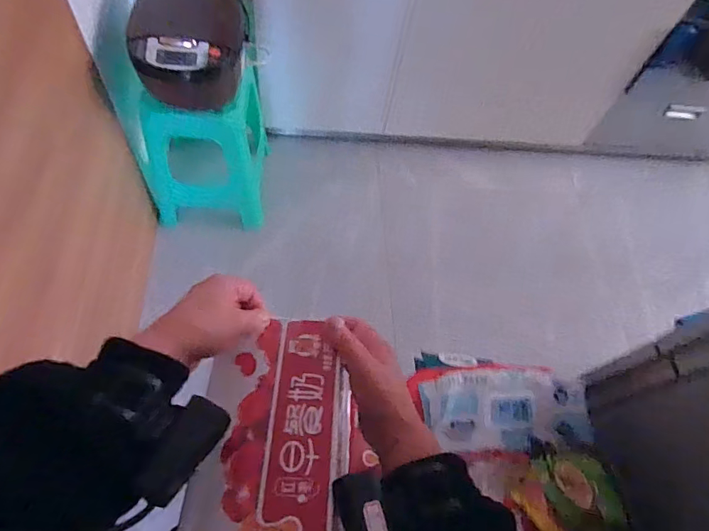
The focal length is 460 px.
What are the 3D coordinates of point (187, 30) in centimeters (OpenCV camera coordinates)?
(-42.9, -60.4, 117.9)

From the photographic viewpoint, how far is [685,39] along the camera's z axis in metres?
1.787

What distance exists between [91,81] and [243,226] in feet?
2.119

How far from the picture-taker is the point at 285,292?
1.586 meters

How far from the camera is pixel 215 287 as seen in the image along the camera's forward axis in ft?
1.292

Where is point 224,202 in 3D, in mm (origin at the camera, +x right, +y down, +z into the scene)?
(-445, -216, 1573)

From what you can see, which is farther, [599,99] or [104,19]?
[599,99]

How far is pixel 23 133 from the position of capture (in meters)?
0.787

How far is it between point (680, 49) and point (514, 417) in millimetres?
1825

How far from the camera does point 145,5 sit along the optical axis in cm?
111.9

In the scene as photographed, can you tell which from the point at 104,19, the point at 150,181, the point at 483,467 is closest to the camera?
the point at 483,467

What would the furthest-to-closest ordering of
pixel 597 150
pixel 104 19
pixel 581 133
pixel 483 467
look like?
pixel 597 150, pixel 581 133, pixel 104 19, pixel 483 467

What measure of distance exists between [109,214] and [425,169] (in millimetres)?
1177

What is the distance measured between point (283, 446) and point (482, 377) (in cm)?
52.1

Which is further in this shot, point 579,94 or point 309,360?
point 579,94

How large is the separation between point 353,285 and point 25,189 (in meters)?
0.985

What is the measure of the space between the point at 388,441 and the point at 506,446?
48.2cm

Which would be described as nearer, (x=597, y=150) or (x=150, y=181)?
(x=150, y=181)

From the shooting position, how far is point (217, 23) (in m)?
1.215

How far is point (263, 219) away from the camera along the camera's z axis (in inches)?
63.11

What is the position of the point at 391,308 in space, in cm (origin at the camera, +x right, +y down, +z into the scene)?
(12.4, 14.6, 155.6)

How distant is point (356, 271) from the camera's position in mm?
1585

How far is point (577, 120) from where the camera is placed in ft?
5.775
